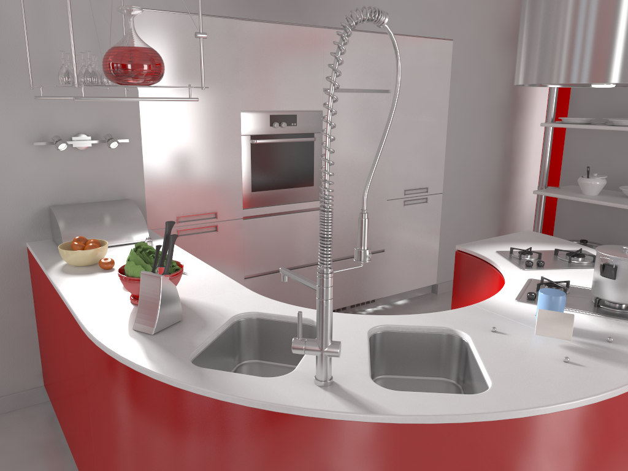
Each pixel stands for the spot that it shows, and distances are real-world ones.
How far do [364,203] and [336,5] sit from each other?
2514 millimetres

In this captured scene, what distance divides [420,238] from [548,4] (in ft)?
8.54

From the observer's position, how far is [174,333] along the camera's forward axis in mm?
1691

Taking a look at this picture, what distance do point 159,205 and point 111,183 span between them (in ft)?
0.94

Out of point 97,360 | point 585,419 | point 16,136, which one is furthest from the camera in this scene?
point 16,136

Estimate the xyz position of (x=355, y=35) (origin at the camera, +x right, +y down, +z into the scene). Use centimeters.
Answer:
(27, -132, 359)

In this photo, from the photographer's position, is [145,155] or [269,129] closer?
[145,155]

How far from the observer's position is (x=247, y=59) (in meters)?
3.19

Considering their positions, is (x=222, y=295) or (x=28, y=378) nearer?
(x=222, y=295)

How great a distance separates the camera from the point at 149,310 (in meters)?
1.70

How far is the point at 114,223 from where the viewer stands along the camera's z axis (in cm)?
269

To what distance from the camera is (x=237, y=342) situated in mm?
1854

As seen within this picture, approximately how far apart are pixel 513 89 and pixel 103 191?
3446 millimetres

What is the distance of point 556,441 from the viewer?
1346mm

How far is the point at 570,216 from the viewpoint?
4.58 metres

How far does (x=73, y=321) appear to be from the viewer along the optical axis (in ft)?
6.15

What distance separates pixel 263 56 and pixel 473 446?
2.60m

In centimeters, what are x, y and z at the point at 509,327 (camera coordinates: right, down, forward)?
(63, 30, 176)

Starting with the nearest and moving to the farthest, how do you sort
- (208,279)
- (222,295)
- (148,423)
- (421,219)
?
(148,423) → (222,295) → (208,279) → (421,219)

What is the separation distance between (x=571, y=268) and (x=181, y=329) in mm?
1673

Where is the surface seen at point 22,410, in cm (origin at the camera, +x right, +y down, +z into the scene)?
(-152, 91, 283)

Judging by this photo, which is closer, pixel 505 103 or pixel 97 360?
pixel 97 360

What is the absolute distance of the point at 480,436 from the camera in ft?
4.23
